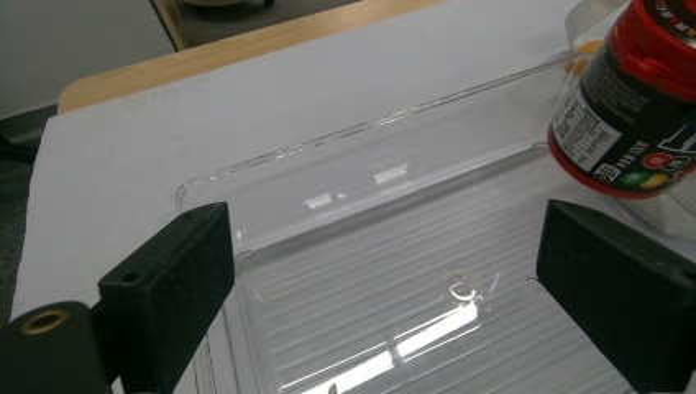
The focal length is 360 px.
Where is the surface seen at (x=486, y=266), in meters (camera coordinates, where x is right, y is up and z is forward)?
(0.086, -0.044, 0.222)

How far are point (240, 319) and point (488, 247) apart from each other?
0.162 metres

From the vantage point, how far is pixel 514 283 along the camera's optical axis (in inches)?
8.44

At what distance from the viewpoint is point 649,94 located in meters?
0.138

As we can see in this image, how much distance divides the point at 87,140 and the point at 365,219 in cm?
27.0

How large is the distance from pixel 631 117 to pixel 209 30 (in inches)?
72.54

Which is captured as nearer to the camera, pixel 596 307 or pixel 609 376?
pixel 596 307

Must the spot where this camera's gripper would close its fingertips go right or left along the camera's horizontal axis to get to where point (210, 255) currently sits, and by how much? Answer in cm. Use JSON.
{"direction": "left", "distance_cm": 4.1}

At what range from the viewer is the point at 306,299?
218mm

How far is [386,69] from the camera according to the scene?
0.354 meters

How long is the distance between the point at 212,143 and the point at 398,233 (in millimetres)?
181

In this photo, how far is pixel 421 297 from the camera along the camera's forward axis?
21.4 centimetres

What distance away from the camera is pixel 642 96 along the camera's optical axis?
14.0 cm

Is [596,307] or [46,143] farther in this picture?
[46,143]

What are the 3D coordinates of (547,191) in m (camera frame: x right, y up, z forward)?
(0.141, 0.004, 0.252)

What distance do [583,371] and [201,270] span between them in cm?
20.2

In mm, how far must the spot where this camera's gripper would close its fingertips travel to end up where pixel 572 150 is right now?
121

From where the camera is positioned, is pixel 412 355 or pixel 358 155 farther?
pixel 358 155

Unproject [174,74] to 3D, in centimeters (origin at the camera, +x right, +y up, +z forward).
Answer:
(-19.3, 13.6, 39.4)

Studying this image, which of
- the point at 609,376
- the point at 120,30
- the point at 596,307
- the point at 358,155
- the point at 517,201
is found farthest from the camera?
the point at 120,30

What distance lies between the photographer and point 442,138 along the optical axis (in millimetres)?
291

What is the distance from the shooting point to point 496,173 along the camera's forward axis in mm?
266

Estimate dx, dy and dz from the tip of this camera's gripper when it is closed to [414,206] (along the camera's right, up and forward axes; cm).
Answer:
(3.7, 0.1, 14.0)

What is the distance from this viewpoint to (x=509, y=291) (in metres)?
0.212

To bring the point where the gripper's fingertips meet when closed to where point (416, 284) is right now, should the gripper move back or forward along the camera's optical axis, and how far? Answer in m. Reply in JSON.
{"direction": "forward", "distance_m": 0.105}

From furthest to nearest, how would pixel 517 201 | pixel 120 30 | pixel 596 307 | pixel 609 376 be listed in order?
pixel 120 30, pixel 517 201, pixel 609 376, pixel 596 307

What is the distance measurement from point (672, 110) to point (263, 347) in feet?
0.724
